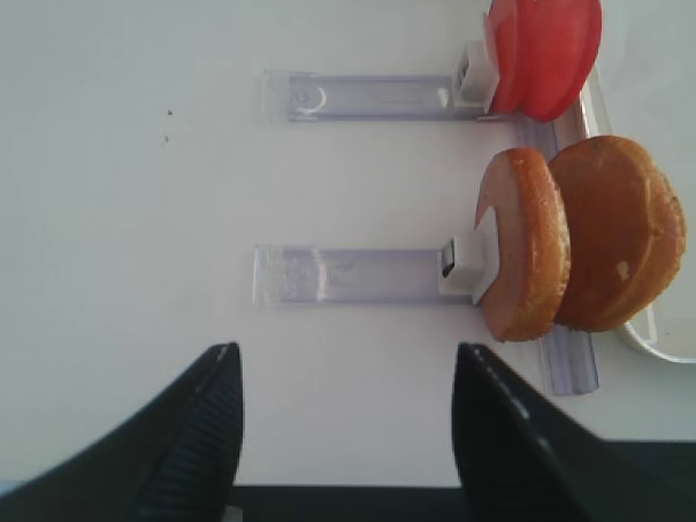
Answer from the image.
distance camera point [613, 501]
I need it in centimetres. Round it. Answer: about 7 cm
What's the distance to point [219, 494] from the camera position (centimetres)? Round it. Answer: about 10 cm
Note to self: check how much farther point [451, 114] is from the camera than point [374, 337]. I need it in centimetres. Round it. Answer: about 5 cm
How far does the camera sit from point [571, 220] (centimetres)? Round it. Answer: about 28 cm
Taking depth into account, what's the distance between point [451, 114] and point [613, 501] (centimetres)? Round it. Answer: about 33 cm
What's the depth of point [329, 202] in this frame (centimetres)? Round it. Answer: about 35 cm
